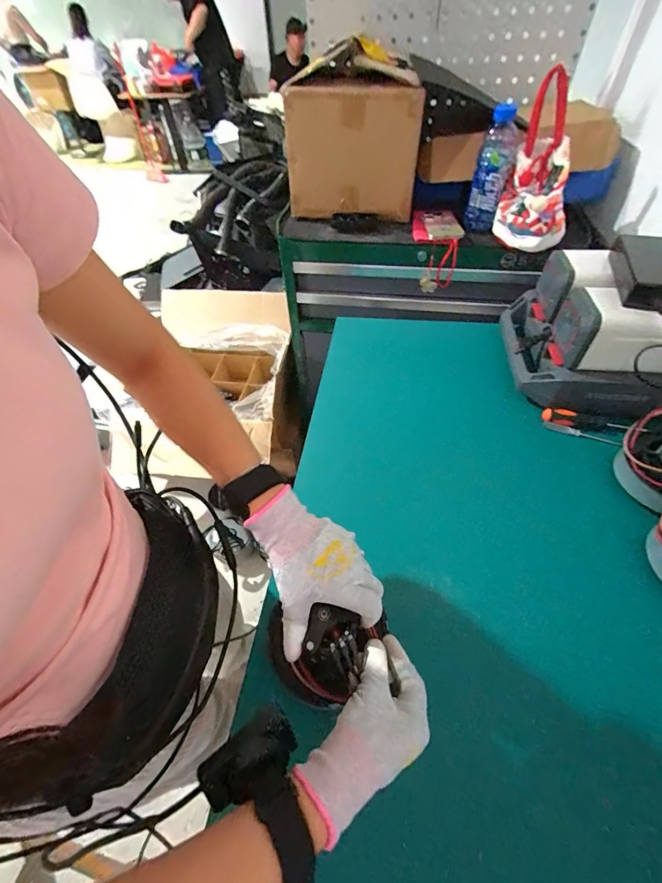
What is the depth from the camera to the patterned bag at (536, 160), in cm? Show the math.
Edge pixels: (563, 65), (513, 250)
Real span parallel to the image plane ≈ 36.6 cm
Apparent span = sqrt((563 - 513)^2 + (250 - 65)^2) = 192 px
Focal length ≈ 370 px
Distance from the camera = focal length * real span / apparent span = 370 * 36.6 / 192 = 70.5 cm
